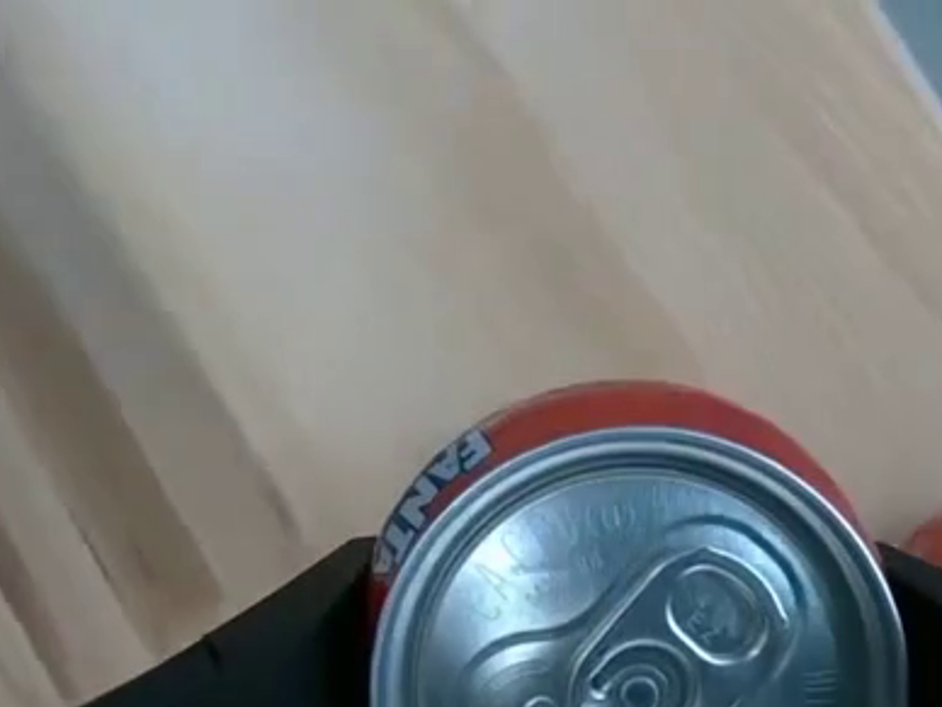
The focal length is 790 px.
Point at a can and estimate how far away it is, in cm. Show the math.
Position in the image: (637, 664)
Endpoints: (379, 628), (899, 628)
Span in pixels = 899 - 379 = 520 px
Actual span: about 5.0 cm
Depth = focal length * actual span / span in pixels = 790 * 5.0 / 520 = 7.6 cm
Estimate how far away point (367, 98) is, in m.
0.198
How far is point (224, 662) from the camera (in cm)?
6.9
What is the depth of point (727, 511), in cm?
7.5
